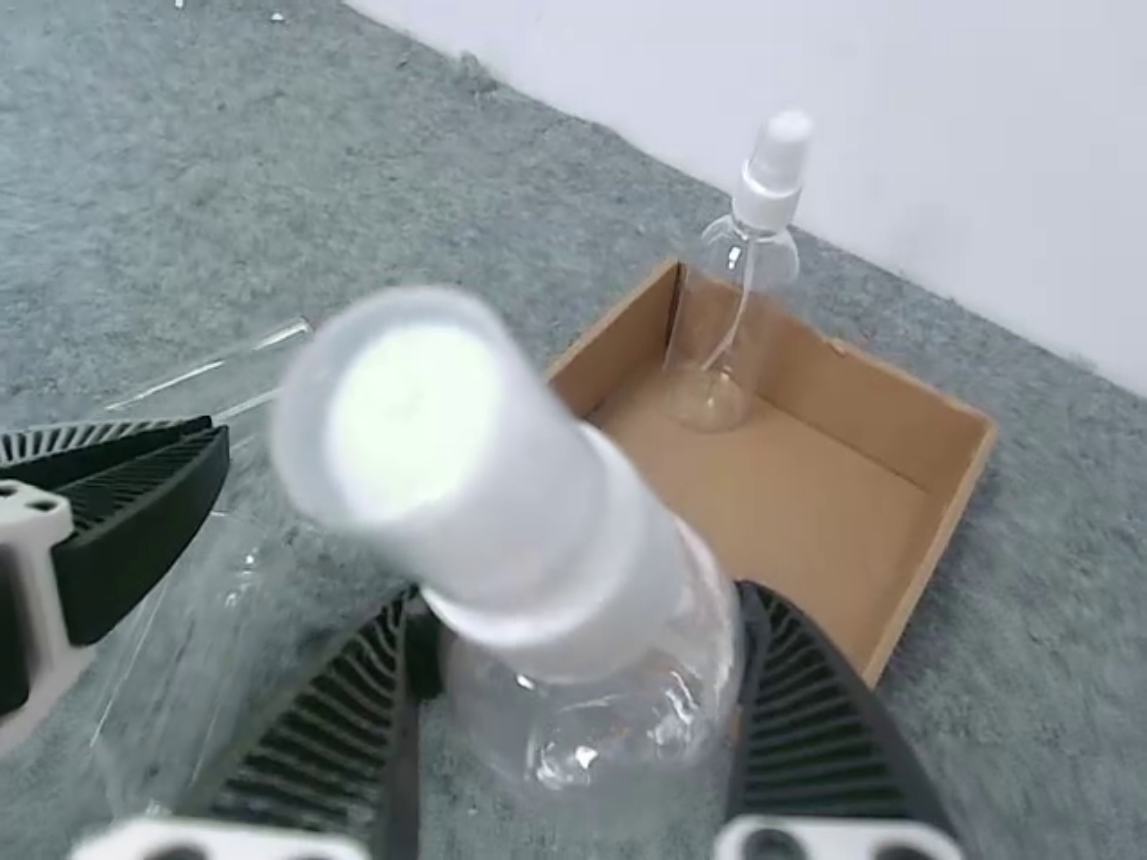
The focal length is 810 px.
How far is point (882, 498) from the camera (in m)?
0.361
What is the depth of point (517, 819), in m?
0.265
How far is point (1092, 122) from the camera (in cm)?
37.4
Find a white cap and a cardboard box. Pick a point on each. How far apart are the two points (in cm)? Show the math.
White cap: pixel (766, 196), depth ≈ 28.4 cm
Cardboard box: pixel (830, 500), depth ≈ 35.7 cm
Offset across the image ≈ 12.2 cm
Depth offset = 35.7 − 28.4 = 7.3 cm
Total distance = √(offset across the image² + depth offset²) = √(12.2² + 7.3²) = 14.2 cm
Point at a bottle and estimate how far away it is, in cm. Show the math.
Location: (746, 260)
Opposite edges: (696, 253), (788, 284)
Span in pixels = √((788 − 696)² + (284 − 253)²) = 97 px
Physical span ≈ 3.8 cm
Depth = focal length × physical span / span in pixels = 810 × 3.8 / 97 = 31.7 cm
